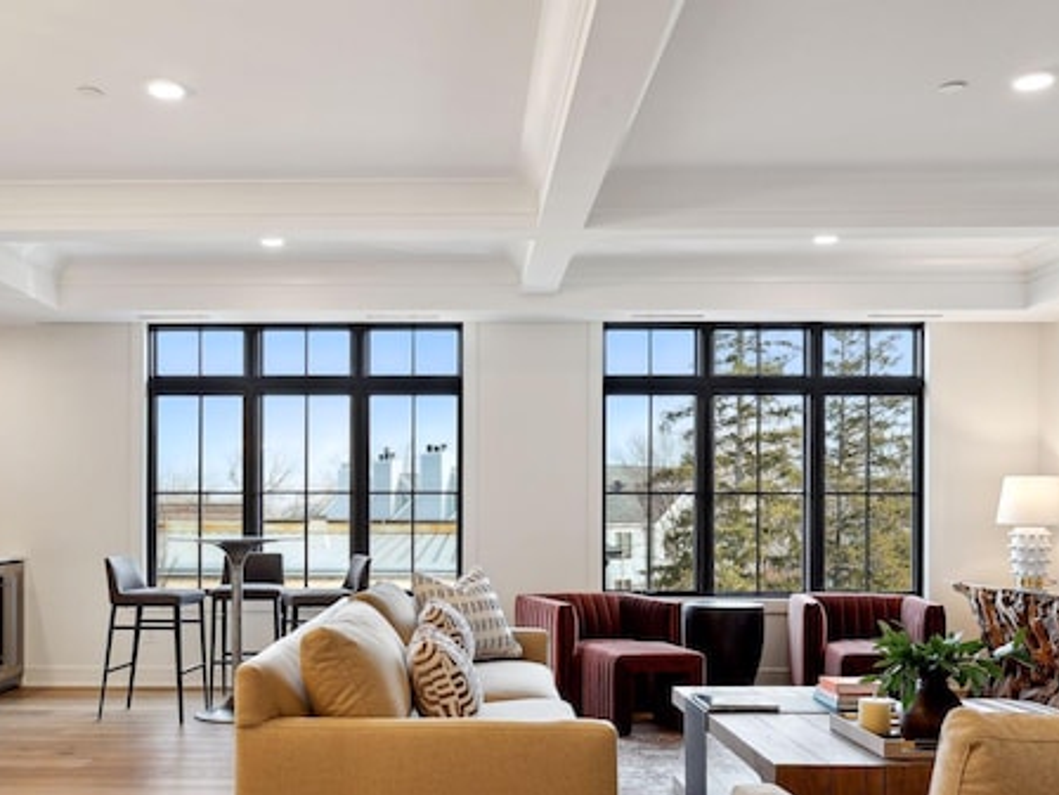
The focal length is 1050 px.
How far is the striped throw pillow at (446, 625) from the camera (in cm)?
427.9
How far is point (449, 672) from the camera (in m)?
3.195
